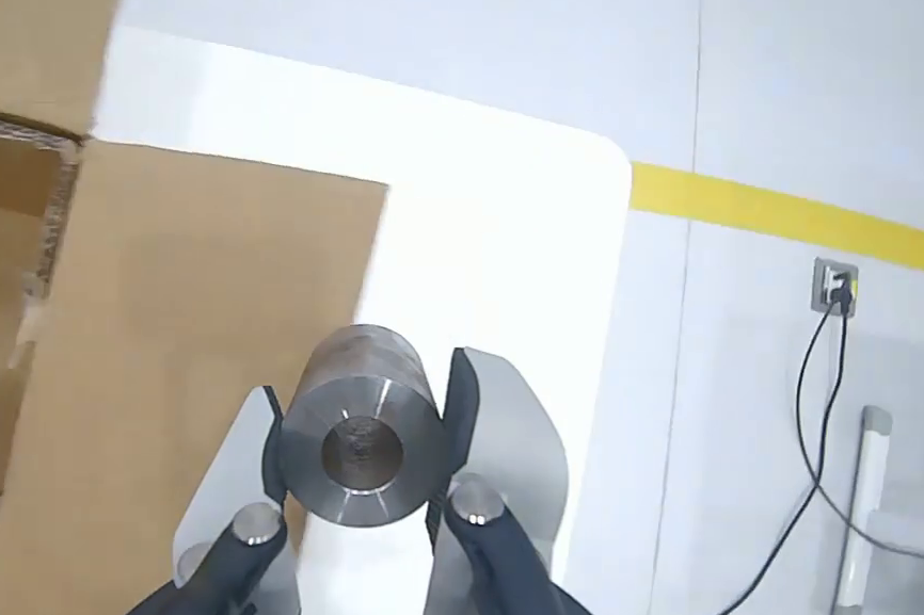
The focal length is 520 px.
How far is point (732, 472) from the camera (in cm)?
100.9
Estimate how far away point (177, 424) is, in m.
0.196
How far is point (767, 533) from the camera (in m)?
1.014
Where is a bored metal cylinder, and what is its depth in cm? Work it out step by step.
Pixel: (366, 444)
Edges: (280, 455), (433, 401)
Size in the image = sqrt((433 - 280)^2 + (455 - 401)^2) = 162 px
Actual size ≈ 3.4 cm
Depth = focal length * actual size / size in the image = 520 * 3.4 / 162 = 10.9 cm
